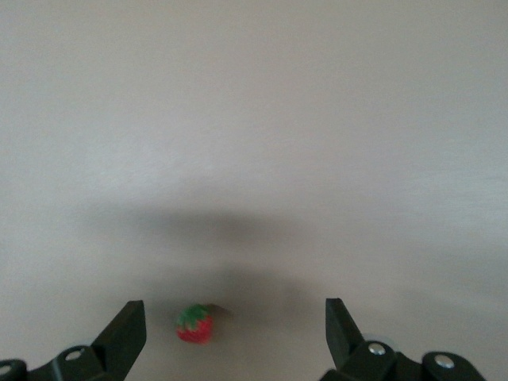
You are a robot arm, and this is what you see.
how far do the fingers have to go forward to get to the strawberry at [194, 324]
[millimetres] Something like 84 mm.
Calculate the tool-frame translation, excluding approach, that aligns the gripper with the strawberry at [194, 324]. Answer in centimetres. It's 3.9 cm to the left and 6.0 cm down.
